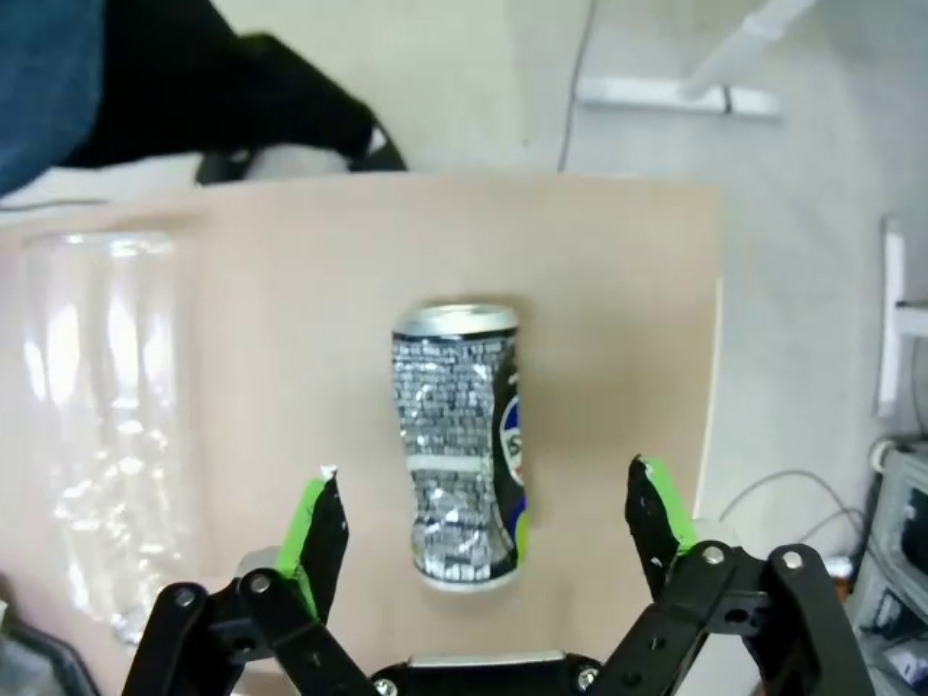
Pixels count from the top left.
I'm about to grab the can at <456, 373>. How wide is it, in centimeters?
Somewhere near 4.8 cm.
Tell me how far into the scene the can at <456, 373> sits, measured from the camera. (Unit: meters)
Maybe 0.196 m.
